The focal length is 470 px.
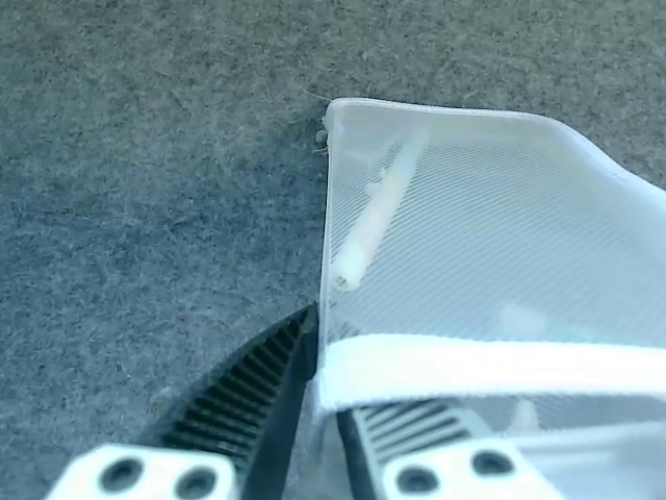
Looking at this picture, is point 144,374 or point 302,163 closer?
point 144,374

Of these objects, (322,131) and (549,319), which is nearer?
(549,319)

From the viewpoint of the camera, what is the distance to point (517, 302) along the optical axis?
0.741 feet

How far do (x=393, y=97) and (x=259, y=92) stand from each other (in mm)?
80

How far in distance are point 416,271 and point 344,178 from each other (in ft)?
0.20

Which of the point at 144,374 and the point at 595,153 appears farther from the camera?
the point at 595,153

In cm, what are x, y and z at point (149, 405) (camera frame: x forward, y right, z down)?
(23.4, -9.0, 7.6)

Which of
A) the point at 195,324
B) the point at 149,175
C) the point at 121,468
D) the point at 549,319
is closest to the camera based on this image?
the point at 121,468

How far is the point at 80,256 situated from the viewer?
0.25 meters

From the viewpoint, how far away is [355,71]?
284 mm

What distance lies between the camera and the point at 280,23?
0.956 feet

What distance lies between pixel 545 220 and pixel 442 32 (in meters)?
0.14

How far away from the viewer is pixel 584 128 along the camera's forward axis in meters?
0.28

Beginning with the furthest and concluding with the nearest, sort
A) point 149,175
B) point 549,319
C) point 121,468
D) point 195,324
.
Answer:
point 149,175, point 195,324, point 549,319, point 121,468

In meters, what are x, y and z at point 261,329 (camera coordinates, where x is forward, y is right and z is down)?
(0.244, -0.036, 0.041)

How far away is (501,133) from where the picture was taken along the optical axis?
0.26 metres

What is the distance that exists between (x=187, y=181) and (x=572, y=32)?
0.25 metres

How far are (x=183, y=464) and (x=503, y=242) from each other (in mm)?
203

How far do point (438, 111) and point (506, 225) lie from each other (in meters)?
0.08

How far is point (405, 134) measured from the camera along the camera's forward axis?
259mm

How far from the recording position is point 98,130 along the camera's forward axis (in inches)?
10.65

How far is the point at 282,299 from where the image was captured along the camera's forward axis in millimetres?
248

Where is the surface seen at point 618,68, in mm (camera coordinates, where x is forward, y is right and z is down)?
(289, 176, -112)
